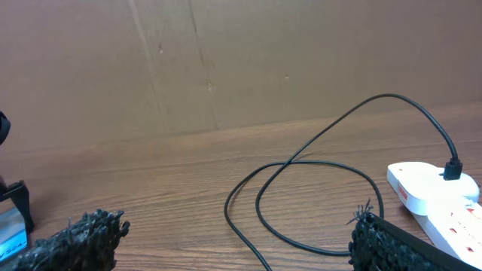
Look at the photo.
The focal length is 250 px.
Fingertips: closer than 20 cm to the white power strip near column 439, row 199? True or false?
false
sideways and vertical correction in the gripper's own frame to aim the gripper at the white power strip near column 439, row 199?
right by 21.3 cm / down by 10.0 cm
